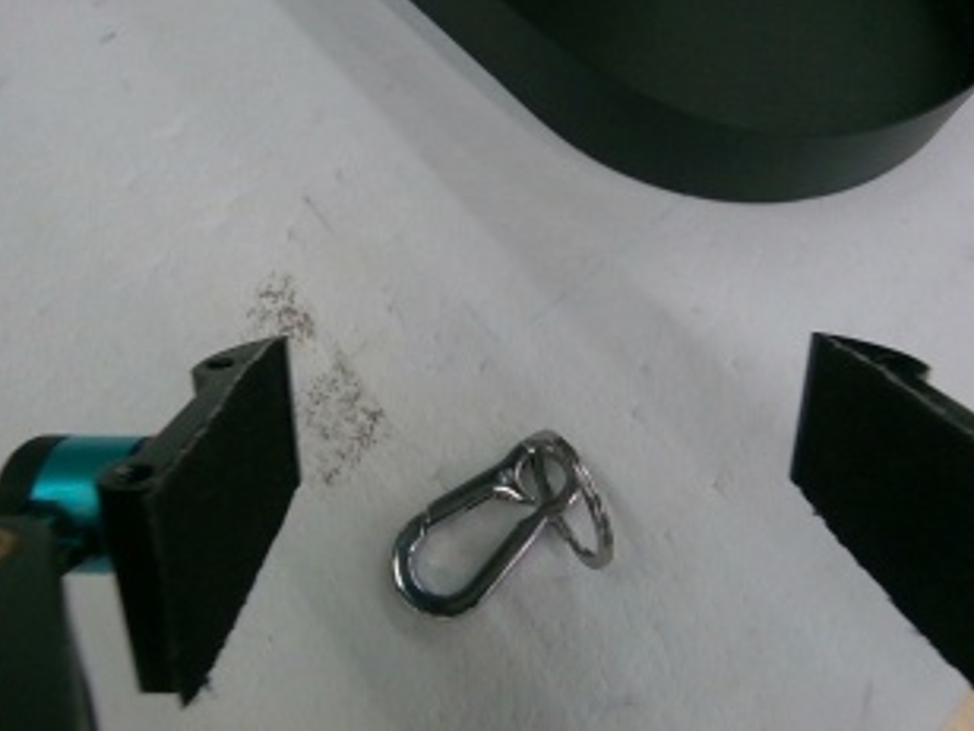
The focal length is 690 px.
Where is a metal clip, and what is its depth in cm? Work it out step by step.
Pixel: (510, 485)
Edges: (394, 558), (595, 491)
Size in pixels = sqrt((595 - 394)^2 + (558 - 491)^2) = 212 px
Actual size ≈ 4.7 cm
Distance from the camera = focal length * actual size / size in pixels = 690 * 4.7 / 212 = 15.3 cm
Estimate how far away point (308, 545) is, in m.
0.152
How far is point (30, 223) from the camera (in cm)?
17.9
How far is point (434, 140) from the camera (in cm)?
19.0
